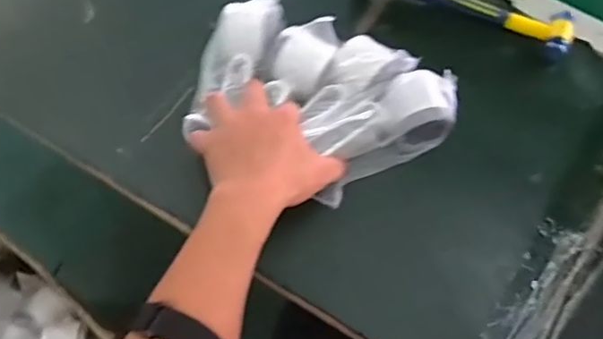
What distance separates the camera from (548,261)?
505 mm

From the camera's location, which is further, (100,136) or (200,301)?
(100,136)

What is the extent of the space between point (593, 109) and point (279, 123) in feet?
1.076

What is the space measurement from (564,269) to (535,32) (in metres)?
0.261

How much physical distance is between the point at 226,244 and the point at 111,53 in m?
0.373

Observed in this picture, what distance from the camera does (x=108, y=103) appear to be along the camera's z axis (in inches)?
27.79

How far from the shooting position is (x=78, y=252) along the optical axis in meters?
1.199

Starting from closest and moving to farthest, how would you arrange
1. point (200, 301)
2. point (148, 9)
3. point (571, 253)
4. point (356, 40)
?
point (200, 301), point (571, 253), point (356, 40), point (148, 9)

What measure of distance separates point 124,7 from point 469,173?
430 millimetres

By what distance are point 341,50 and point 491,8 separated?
18.7cm

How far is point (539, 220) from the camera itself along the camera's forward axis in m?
0.534

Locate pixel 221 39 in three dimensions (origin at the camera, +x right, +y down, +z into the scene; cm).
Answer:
(-7.5, -12.2, 57.0)

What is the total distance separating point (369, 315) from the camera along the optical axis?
549 millimetres

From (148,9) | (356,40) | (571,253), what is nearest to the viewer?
(571,253)

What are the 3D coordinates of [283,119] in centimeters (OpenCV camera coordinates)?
(-1.4, -4.1, 49.7)

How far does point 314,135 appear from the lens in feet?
1.678

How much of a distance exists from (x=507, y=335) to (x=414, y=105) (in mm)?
225

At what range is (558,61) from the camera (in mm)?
580

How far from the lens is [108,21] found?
2.240 ft

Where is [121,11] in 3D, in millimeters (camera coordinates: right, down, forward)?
(-202, -176, 684)

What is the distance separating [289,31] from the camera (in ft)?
1.828

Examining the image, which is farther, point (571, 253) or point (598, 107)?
point (598, 107)

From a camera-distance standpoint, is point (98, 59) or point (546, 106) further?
point (98, 59)
